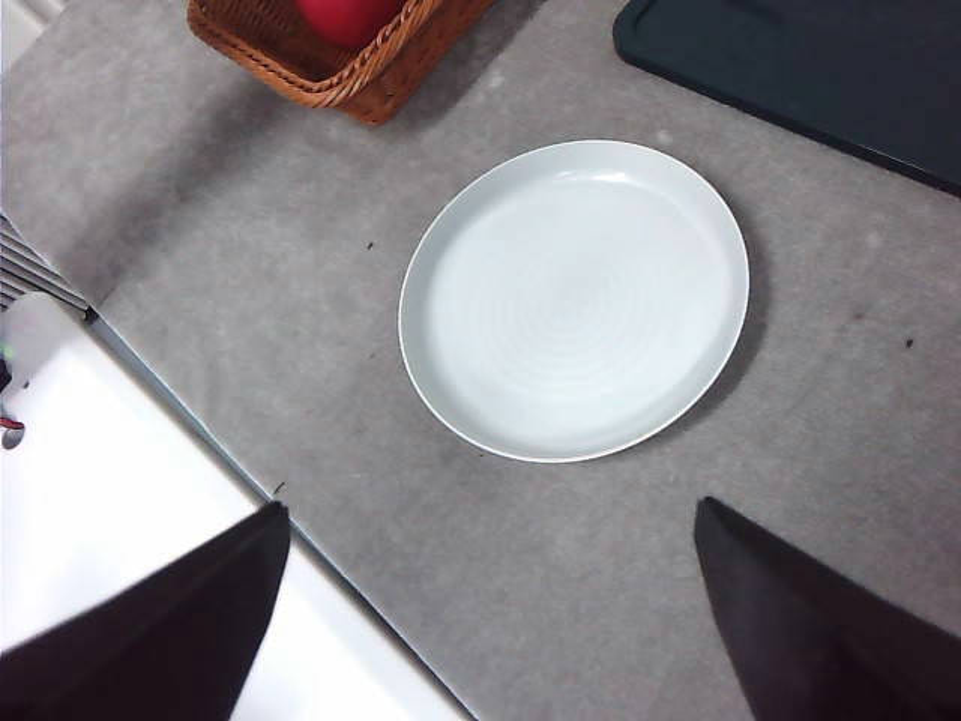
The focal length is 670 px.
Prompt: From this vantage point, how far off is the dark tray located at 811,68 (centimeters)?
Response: The dark tray located at 811,68 has a depth from the camera of 36.8 cm.

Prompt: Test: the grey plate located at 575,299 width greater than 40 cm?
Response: no

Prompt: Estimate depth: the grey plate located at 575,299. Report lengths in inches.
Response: The grey plate located at 575,299 has a depth from the camera of 14.4 in.

